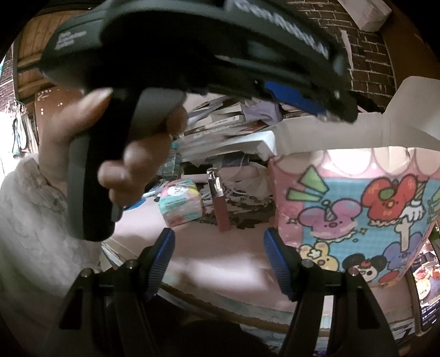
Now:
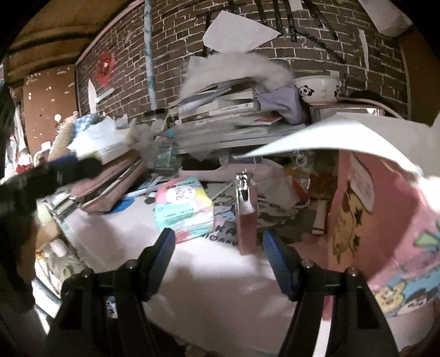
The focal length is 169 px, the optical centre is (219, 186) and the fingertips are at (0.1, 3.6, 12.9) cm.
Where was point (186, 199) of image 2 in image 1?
[181, 192]
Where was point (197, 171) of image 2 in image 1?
[194, 174]
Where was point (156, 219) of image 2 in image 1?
[160, 206]
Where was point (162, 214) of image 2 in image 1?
[164, 203]
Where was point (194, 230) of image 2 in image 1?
[187, 215]
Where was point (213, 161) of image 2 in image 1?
[208, 166]
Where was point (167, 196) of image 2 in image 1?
[168, 191]
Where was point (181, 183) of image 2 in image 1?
[179, 183]
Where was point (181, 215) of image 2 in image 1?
[177, 203]
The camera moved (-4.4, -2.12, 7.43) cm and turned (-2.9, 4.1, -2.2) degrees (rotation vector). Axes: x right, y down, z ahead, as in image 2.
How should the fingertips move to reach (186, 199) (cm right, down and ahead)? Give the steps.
Match in image 1: (181, 192)
Lens distortion: small
With the camera's turn undone = (181, 192) rotated by (2.9, -4.1, 2.2) degrees = (168, 182)
Shift in x = 168 - 186 = -18 px
Pixels from centre = 168 - 219 = -51 px
Depth = (focal length * move right - pixels from centre * move ahead) / shift = (169 * (-4.4) - (-51) * 7.43) / (-18) = (-743.6 - (-378.93)) / (-18) = -364.67 / (-18) = 20.3 cm
Right of the camera = (x - centre x) * depth / focal length = (186 - 219) * 20.3 / 169 = -4.0 cm
Down from the camera = (y - centre y) * depth / focal length = (199 - 186) * 20.3 / 169 = 1.6 cm
From the fingertips = (right, down, depth) - fingertips = (-4.0, 1.6, 20.3) - (0.1, 3.6, 12.9) = (-4.1, -2.0, 7.4) cm
If I closed now, would that point be between the fingertips? no
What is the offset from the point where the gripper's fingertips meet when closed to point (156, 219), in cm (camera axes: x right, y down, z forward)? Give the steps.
Match in image 1: (160, 206)
Lens distortion: small
With the camera's turn undone = (160, 206) rotated by (2.9, -4.1, 2.2) degrees = (146, 195)
Shift in y = 195 - 219 = -24 px
Pixels from centre = 195 - 186 = 9 px
Depth = (focal length * move down - pixels from centre * move ahead) / shift = (169 * (-2.12) - 9 * 7.43) / (-24) = (-358.28 - 66.87) / (-24) = -425.15 / (-24) = 17.7 cm
Right of the camera: about -7.0 cm
Down from the camera: about 3.7 cm
From the fingertips = (right, down, depth) - fingertips = (-7.0, 3.7, 17.7) - (0.1, 3.6, 12.9) = (-7.1, 0.1, 4.8) cm
If I closed now, would that point be between the fingertips? no
